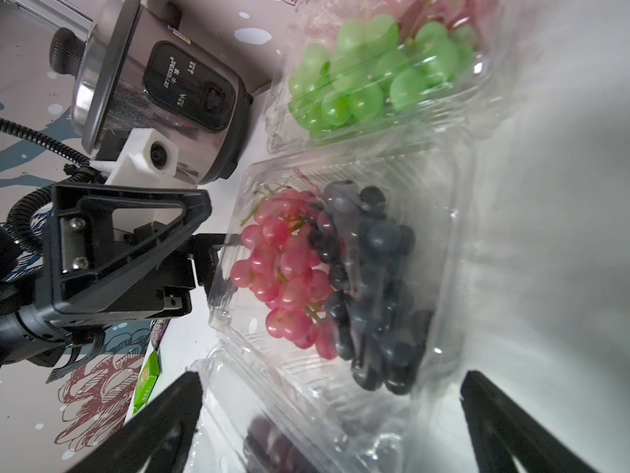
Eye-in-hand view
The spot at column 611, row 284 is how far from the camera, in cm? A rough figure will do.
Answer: 10
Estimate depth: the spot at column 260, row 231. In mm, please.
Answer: 189
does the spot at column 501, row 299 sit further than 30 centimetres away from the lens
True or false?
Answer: false
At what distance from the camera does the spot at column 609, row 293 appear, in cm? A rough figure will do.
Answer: 10
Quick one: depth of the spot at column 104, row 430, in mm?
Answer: 605
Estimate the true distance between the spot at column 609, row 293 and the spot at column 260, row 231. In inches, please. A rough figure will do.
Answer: 7
